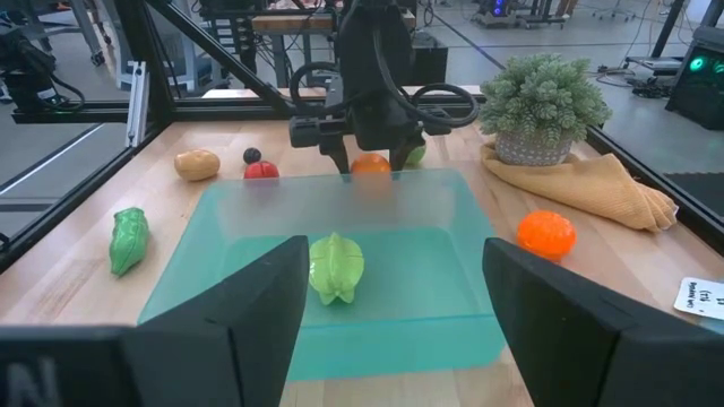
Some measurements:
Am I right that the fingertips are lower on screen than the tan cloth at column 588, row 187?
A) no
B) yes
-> B) yes
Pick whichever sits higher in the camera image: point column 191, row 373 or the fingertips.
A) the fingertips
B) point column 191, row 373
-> A) the fingertips
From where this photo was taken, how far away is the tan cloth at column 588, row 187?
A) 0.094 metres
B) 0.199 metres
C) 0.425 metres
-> C) 0.425 metres
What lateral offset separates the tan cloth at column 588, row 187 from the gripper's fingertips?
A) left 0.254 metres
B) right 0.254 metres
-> B) right 0.254 metres
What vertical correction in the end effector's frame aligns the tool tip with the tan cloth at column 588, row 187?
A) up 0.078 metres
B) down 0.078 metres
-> B) down 0.078 metres
